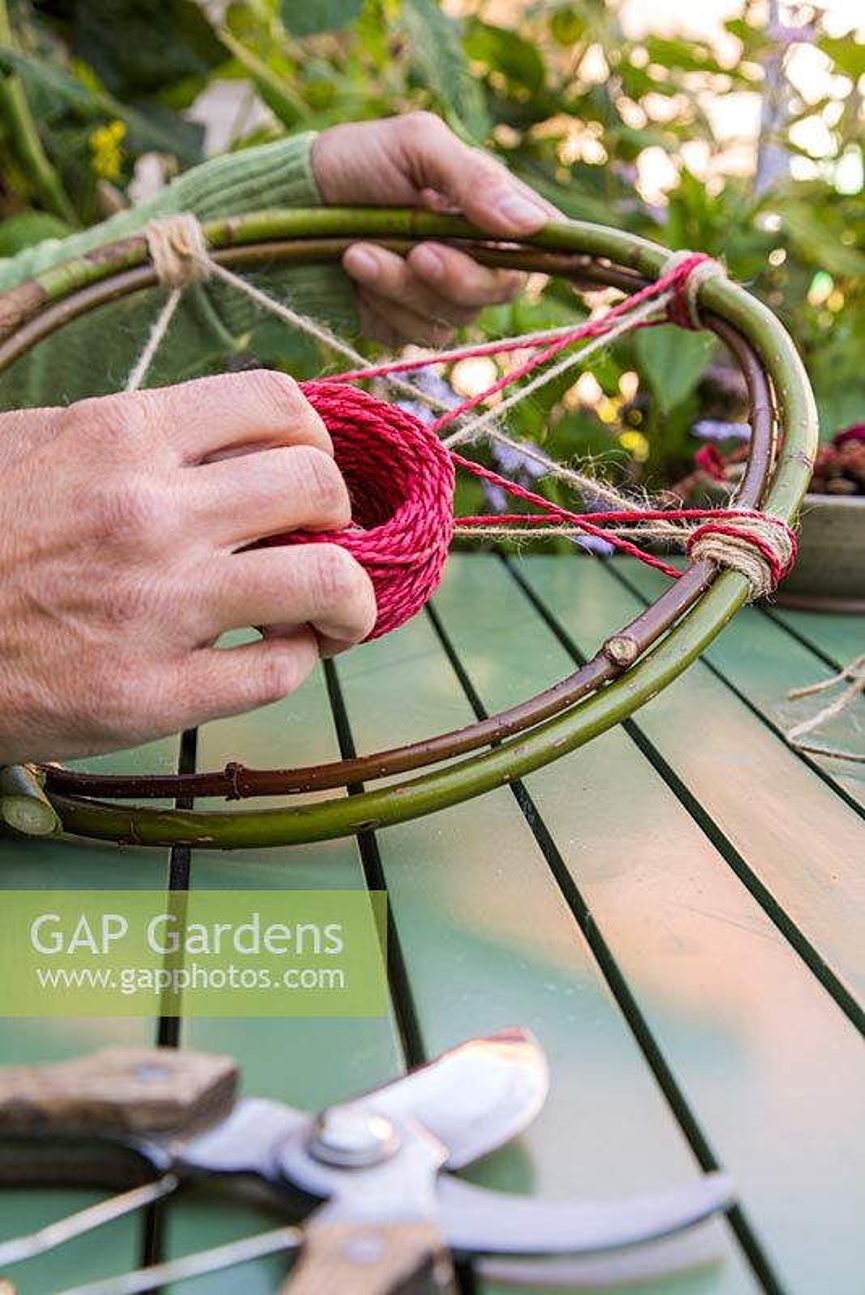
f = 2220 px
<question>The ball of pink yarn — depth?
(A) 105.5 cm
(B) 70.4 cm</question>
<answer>B</answer>
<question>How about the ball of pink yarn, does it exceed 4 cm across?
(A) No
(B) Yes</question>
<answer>B</answer>
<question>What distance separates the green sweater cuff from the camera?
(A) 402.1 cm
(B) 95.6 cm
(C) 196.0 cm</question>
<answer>B</answer>
